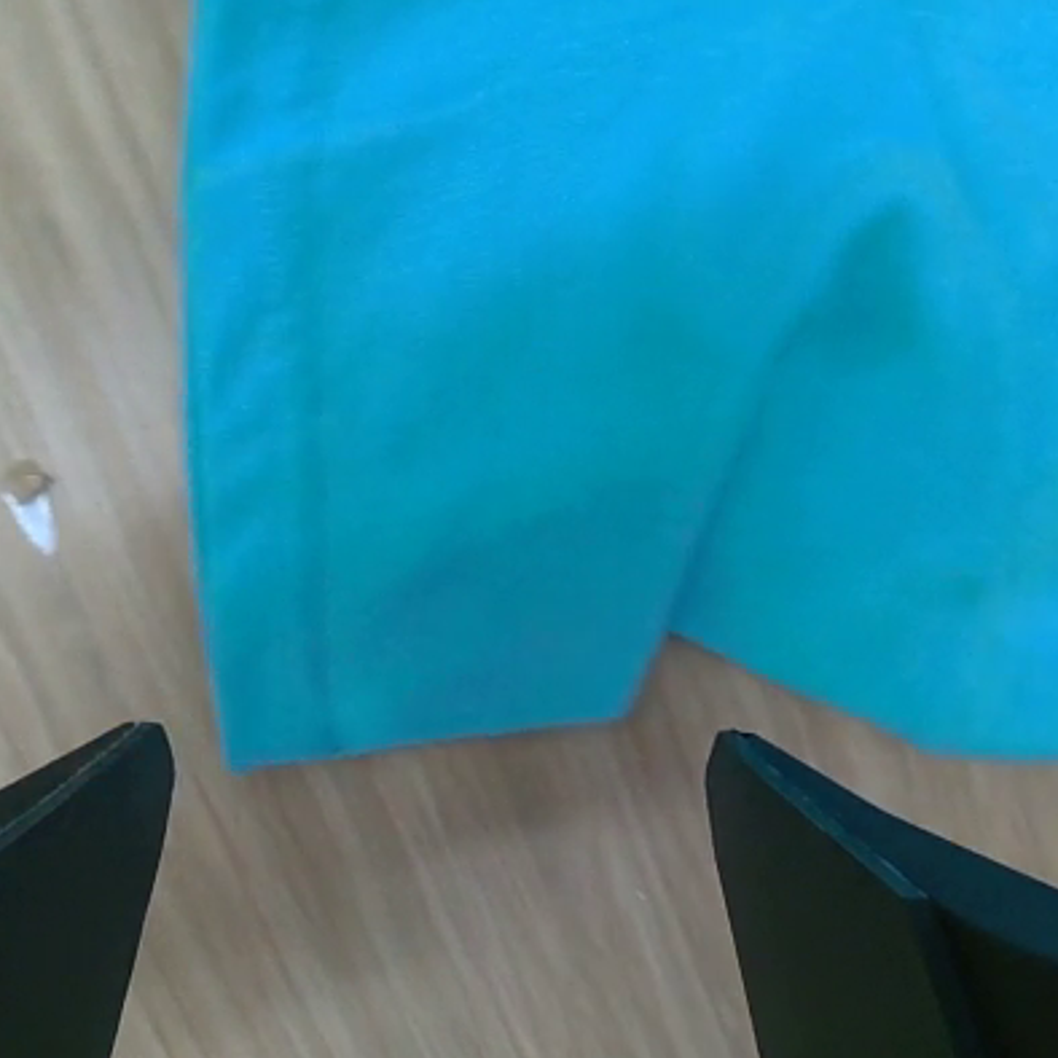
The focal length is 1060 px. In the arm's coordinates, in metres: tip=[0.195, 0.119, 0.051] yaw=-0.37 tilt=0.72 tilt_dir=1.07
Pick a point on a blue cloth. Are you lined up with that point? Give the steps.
Blue cloth: pixel (831, 334)
Spot straight below the gripper: (409, 695)
Error right in the image ≈ 0.071 m
Error up in the image ≈ 0.063 m
Image right, in the arm's axes = (cos(yaw), sin(yaw)) = (cos(-0.37), sin(-0.37)) = (0.932, -0.362)
Image up, in the arm's axes = (-sin(yaw), cos(yaw)) = (0.362, 0.932)
Move = error right × image right + error up × image up = 0.071 × (0.932, -0.362) + 0.063 × (0.362, 0.932) = (0.089, 0.033) m
New position = tip + move = (0.195, 0.119) + (0.089, 0.033) = (0.284, 0.152) m
Distance to move = √(0.089² + 0.033²) = 0.095 m
Lined up (within 0.02 m)? 0.095 ≥ 0.02, so no
